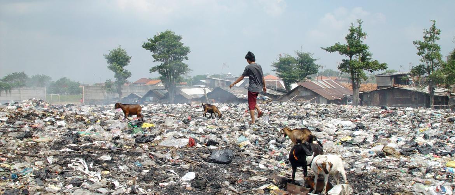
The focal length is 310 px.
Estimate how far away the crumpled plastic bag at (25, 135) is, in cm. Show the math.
Edge pixels: (15, 137), (32, 132)
True size ≈ 28.8 cm
Size in pixels = √((32 - 15)² + (137 - 132)²) = 18 px
Depth = focal length · true size / size in pixels = 310 · 28.8 / 18 = 496.0 cm
